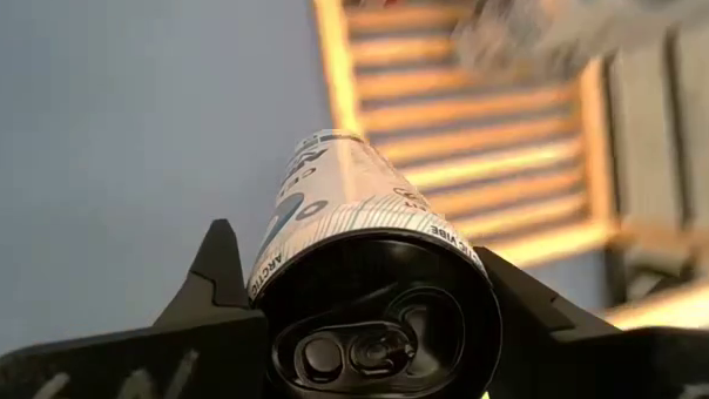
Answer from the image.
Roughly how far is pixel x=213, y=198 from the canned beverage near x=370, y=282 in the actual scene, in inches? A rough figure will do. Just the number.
9
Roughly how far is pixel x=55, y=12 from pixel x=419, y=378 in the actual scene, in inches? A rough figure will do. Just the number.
12
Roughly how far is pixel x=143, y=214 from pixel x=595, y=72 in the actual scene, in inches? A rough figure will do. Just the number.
16
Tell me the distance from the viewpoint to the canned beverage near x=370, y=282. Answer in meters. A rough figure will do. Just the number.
0.08
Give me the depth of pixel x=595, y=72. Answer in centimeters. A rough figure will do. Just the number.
34
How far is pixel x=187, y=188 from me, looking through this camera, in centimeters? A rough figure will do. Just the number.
27
